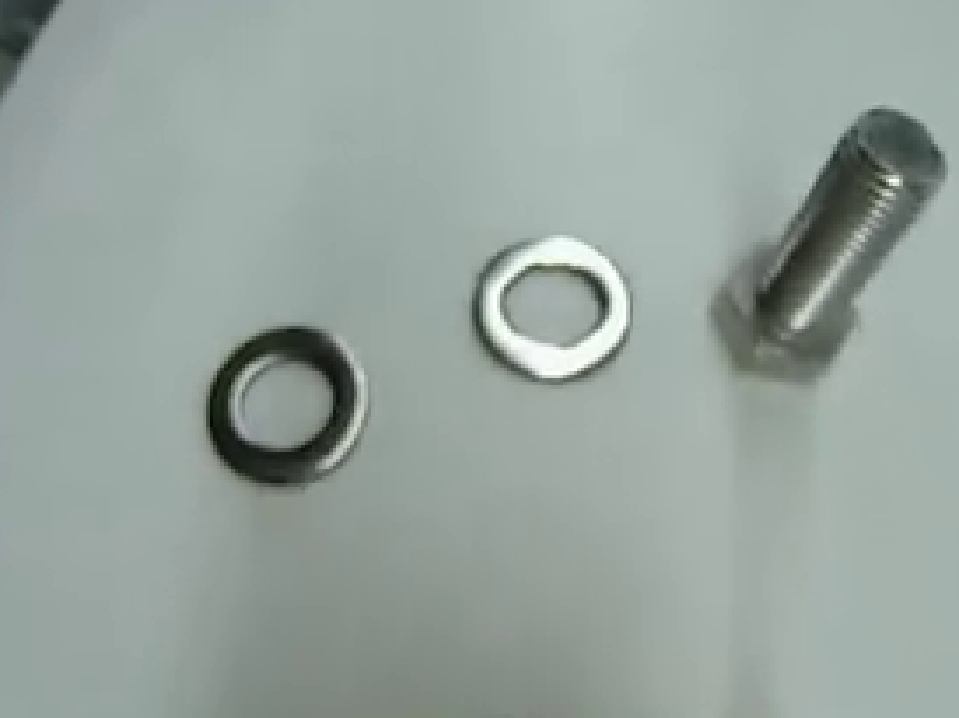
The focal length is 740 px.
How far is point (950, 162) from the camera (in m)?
0.182
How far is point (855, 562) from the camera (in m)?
0.143
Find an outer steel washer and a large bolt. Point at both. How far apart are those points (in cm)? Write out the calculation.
Outer steel washer: at (554, 362), depth ≈ 15.7 cm
Large bolt: at (789, 302), depth ≈ 13.9 cm
Gap in the image plane ≈ 4.8 cm
Depth gap = 15.7 − 13.9 = 1.8 cm
Distance = √(gap in the image plane² + depth gap²) = √(4.8² + 1.8²) = 5.1 cm
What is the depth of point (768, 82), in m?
0.189
